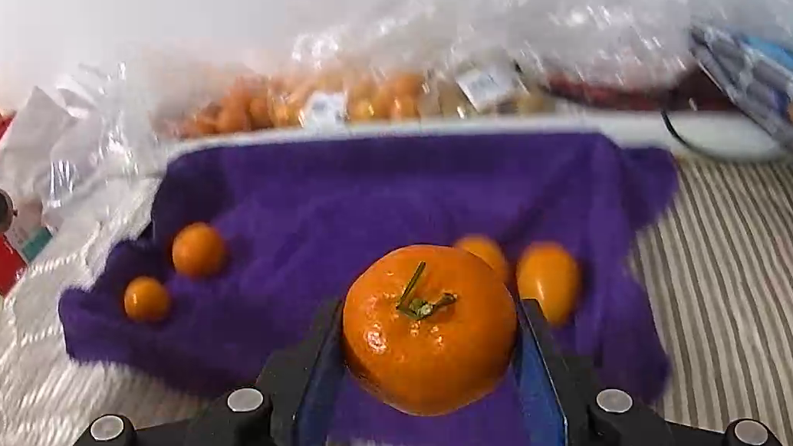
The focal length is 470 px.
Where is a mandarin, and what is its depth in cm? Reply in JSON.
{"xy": [429, 329], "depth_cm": 9.9}
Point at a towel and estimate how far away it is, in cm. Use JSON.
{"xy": [389, 198], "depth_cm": 34.2}
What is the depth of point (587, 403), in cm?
7.6
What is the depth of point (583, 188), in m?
0.284
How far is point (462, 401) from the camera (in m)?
0.101
